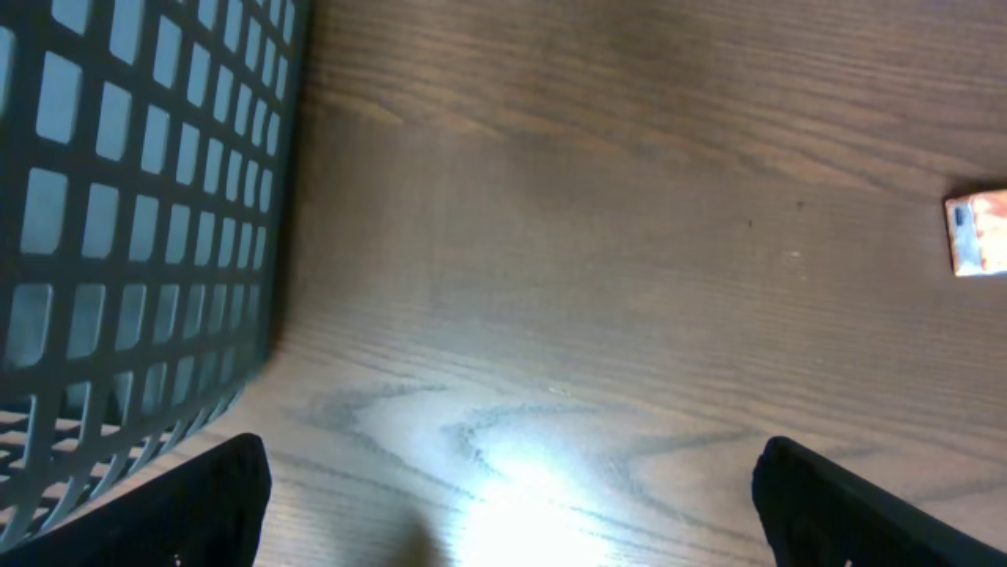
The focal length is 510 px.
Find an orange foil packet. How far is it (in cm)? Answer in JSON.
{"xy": [977, 211], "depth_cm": 33.2}
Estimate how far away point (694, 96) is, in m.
0.36
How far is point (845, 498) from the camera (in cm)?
7.0
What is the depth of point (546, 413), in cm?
36.4
